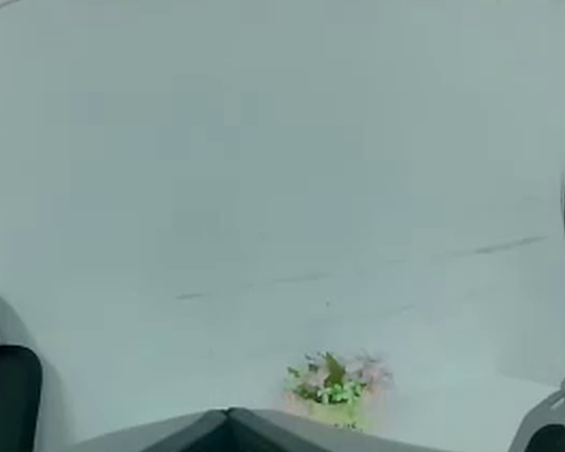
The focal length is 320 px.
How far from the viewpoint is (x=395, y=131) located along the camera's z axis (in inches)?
32.04

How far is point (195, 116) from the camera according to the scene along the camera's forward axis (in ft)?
2.43

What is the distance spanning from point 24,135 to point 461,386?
1.27 meters

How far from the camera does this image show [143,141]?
0.71 m

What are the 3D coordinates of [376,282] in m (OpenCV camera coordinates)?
(0.211, 0.123, 0.718)

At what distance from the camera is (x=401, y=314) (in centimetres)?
71.2

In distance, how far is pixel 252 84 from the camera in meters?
0.78

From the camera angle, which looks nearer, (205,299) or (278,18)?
(205,299)

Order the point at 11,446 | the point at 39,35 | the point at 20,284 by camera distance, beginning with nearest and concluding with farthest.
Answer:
the point at 11,446 → the point at 20,284 → the point at 39,35

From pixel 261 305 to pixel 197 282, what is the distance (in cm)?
14.6

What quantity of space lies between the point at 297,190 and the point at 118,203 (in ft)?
1.34

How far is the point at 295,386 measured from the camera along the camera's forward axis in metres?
0.56

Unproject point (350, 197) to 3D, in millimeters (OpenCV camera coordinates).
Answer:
(157, -66, 752)

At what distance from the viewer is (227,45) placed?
31.48 inches

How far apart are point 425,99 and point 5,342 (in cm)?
124.4

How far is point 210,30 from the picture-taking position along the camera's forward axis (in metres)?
0.81

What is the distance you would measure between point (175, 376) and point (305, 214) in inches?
17.87

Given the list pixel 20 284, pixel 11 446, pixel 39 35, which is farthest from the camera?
pixel 39 35

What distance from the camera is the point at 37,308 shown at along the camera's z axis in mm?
580

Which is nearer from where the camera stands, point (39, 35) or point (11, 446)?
point (11, 446)

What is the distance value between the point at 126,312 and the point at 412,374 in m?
0.66

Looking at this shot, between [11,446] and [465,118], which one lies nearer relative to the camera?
[11,446]

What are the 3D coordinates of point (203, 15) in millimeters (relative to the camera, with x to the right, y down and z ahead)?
(-198, -600, 815)
